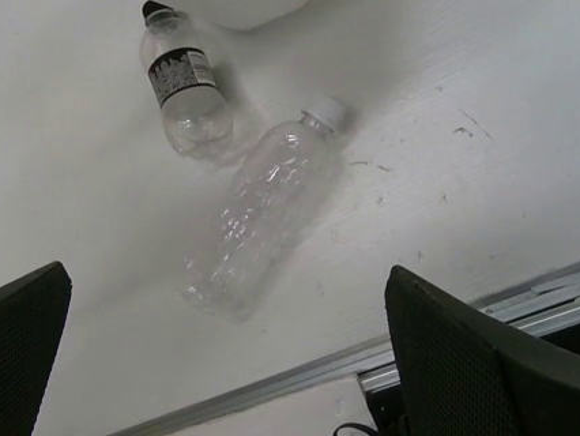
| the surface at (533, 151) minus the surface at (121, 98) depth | -118 mm |
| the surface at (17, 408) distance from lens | 113 mm |
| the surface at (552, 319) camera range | 425 mm |
